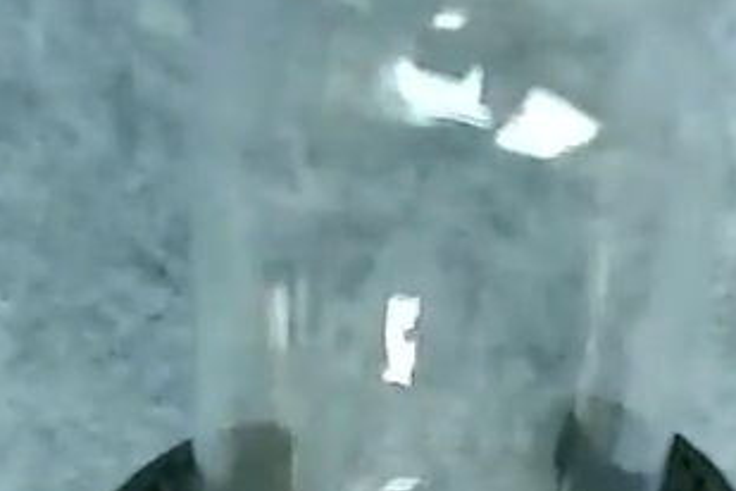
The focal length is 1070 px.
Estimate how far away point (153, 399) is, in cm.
12.0
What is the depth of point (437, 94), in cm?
9.7
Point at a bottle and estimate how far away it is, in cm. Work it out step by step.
Position in the image: (453, 134)
Endpoints: (194, 240), (703, 240)
Apparent size = 703 - 194 = 509 px
True size ~ 5.1 cm
Distance from the camera = focal length * true size / apparent size = 1070 * 5.1 / 509 = 10.7 cm
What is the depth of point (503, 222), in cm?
10.2
